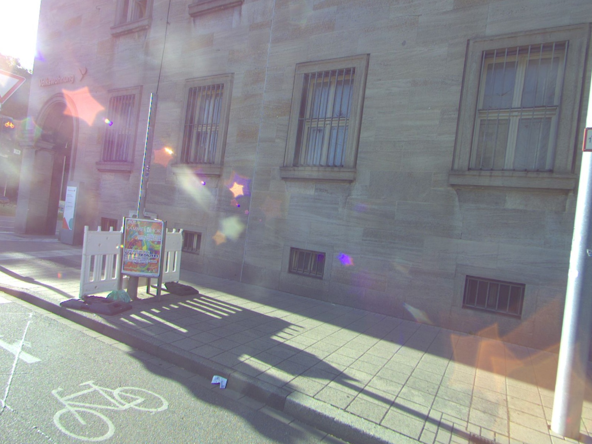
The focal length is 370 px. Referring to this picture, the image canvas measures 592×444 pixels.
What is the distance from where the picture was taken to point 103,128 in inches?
438

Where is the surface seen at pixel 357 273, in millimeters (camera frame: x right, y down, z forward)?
(1172, 959, 7060)

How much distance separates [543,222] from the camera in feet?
19.1

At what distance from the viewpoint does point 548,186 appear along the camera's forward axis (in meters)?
5.71

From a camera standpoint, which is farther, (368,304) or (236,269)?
(236,269)

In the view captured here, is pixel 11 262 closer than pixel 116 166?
Yes

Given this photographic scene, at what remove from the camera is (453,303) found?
6.26 metres

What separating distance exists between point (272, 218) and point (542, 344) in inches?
204

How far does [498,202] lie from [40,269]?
29.3 feet

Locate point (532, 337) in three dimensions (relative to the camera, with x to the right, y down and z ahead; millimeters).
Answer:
(3567, 1689, 5709)

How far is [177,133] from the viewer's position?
964cm

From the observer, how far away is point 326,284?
7.32 metres

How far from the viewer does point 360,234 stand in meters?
7.09

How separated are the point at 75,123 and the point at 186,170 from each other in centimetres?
559

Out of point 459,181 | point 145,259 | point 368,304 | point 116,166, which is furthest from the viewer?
point 116,166

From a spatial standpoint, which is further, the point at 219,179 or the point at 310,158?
the point at 219,179

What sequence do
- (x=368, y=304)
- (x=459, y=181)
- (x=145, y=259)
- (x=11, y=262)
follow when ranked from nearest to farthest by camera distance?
1. (x=145, y=259)
2. (x=459, y=181)
3. (x=368, y=304)
4. (x=11, y=262)

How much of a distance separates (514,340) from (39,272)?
8.74m

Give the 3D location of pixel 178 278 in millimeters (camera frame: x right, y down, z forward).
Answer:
(-2294, 1050, 6935)

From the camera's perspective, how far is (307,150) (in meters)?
8.15

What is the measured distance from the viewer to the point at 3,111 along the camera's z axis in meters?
37.2

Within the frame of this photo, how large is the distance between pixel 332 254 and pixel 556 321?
12.0 feet

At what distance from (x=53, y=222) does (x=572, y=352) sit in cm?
1621
